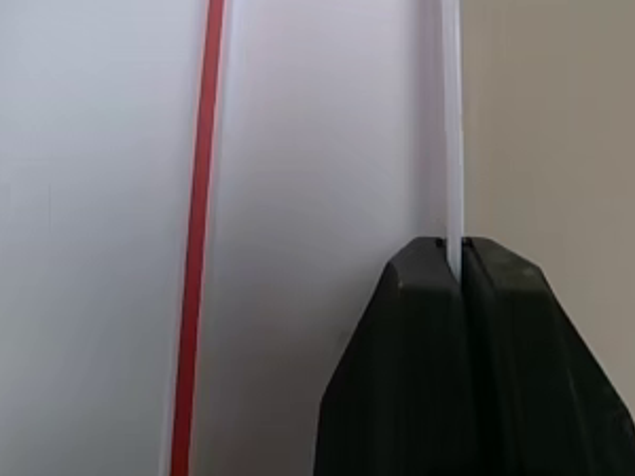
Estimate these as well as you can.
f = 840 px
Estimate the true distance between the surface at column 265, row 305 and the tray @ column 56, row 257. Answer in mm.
31
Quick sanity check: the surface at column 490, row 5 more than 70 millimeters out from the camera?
yes
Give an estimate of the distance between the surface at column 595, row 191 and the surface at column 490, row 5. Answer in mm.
36
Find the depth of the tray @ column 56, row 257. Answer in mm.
122
